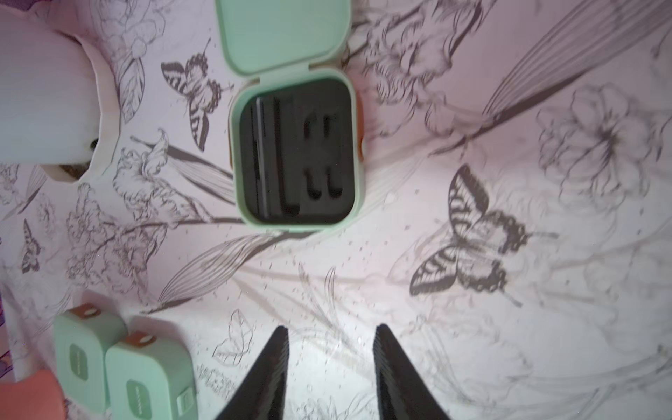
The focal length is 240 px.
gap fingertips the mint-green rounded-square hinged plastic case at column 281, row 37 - 19.6 cm
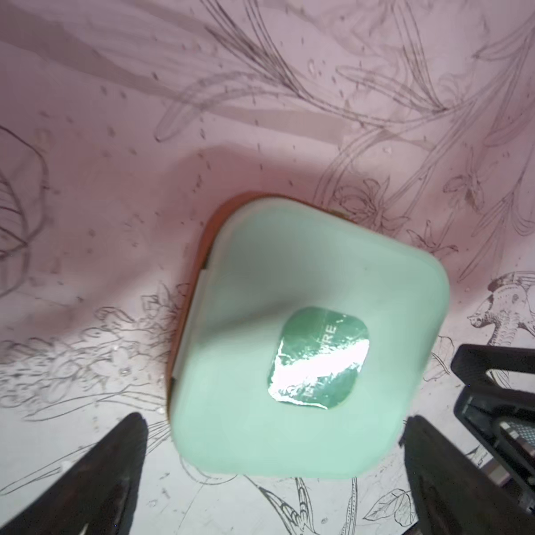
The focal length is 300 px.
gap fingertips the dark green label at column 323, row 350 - 3.7 cm
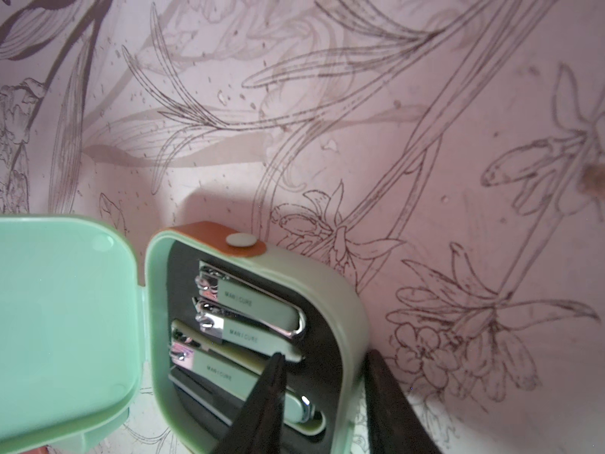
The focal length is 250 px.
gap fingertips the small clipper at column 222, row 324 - 4.8 cm
